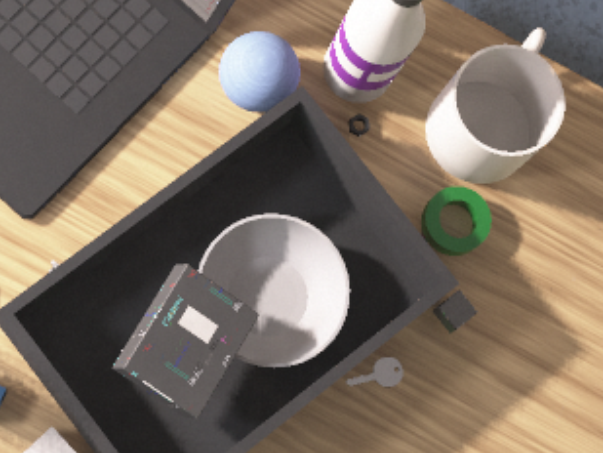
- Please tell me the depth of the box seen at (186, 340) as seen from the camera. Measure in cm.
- 138 centimetres.
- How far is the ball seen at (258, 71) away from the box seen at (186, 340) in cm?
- 23 centimetres.
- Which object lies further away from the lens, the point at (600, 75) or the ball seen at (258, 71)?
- The point at (600, 75).
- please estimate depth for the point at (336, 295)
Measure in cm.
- 145 centimetres.
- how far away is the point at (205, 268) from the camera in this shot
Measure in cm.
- 144 centimetres.
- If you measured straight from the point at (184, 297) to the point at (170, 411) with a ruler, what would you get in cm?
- 11 centimetres.
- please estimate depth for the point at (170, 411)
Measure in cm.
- 144 centimetres.
